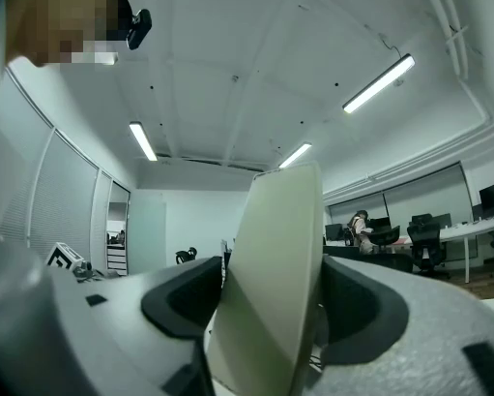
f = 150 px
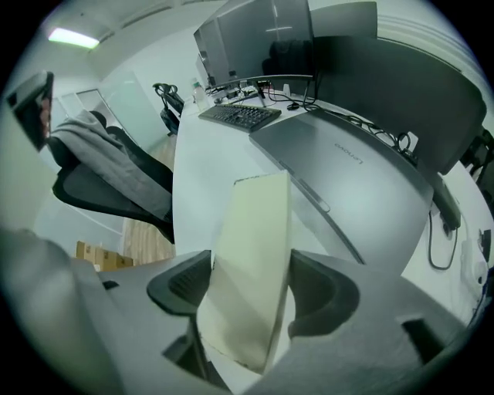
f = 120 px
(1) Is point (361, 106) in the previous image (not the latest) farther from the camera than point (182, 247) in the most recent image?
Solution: Yes
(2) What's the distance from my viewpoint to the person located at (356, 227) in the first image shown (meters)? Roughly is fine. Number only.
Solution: 2.1
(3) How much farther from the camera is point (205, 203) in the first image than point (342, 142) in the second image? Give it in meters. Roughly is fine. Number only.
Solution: 3.9
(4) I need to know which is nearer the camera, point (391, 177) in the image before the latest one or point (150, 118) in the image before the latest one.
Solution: point (391, 177) in the image before the latest one
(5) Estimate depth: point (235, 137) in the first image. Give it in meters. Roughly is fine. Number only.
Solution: 3.1
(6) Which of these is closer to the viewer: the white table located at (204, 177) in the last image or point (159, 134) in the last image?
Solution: white table located at (204, 177) in the last image
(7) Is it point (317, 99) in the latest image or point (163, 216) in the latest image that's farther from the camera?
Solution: point (163, 216) in the latest image
